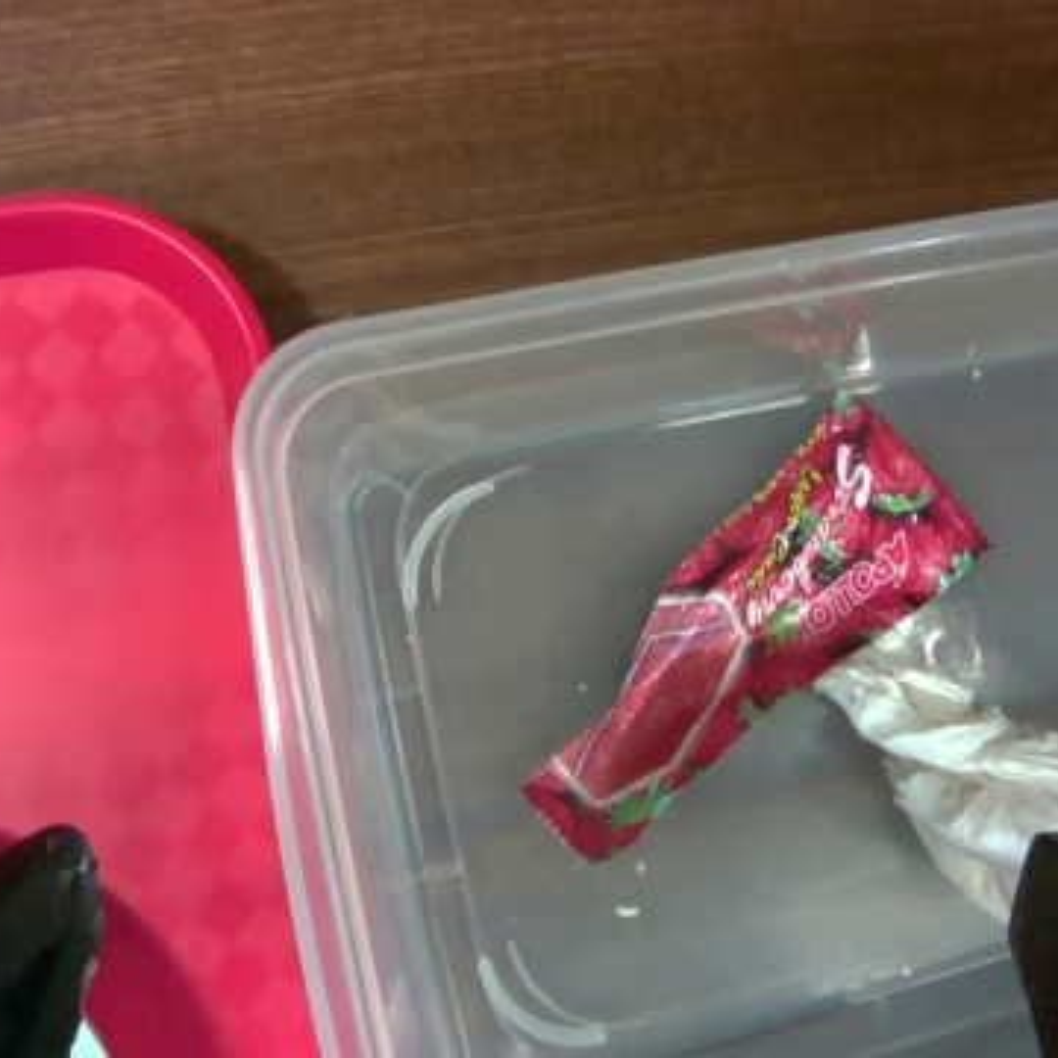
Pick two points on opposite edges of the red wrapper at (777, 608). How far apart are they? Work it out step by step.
True span ≈ 13.6 cm
Edge pixels: (555, 831), (925, 461)
Apparent span = √((925 − 555)² + (831 − 461)²) = 523 px
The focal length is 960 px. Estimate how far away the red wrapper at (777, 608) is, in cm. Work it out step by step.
Depth = focal length × true span ÷ apparent span = 960 × 13.6 ÷ 523 = 25.0 cm
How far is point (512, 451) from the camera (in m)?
0.25
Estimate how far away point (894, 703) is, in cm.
24.5
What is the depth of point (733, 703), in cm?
23.8
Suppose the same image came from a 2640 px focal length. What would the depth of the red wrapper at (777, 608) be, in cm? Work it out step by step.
Depth = focal length × true span ÷ apparent span = 2640 × 13.6 ÷ 523 = 68.7 cm
